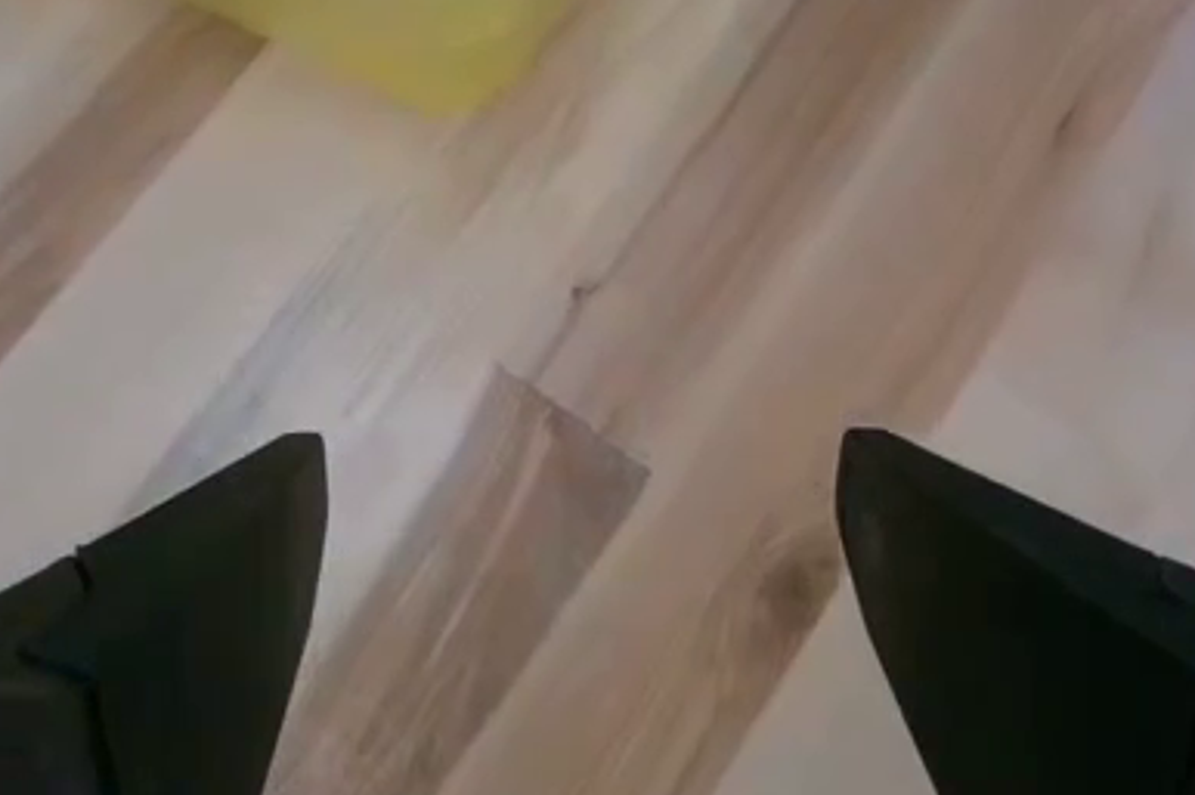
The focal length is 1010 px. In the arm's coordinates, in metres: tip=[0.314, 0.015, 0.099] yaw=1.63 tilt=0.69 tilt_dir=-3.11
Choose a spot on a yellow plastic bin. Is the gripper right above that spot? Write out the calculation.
Yellow plastic bin: at (425, 32)
Spot straight below the gripper: (540, 564)
Error right in the image: about -0.023 m
Error up in the image: about 0.101 m
Image right, in the arm's axes = (cos(yaw), sin(yaw)) = (cos(1.63), sin(1.63)) = (-0.059, 0.998)
Image up, in the arm's axes = (-sin(yaw), cos(yaw)) = (-0.998, -0.059)
Move = error right * image right + error up * image up = -0.023 * (-0.059, 0.998) + 0.101 * (-0.998, -0.059) = (-0.099, -0.029) m
Goal = tip + move = (0.314, 0.015) + (-0.099, -0.029) = (0.215, -0.014) m
Length of the move = sqrt((-0.099)^2 + (-0.029)^2) = 0.103 m
Lined up (within 0.02 m)? 0.103 >= 0.02, so no
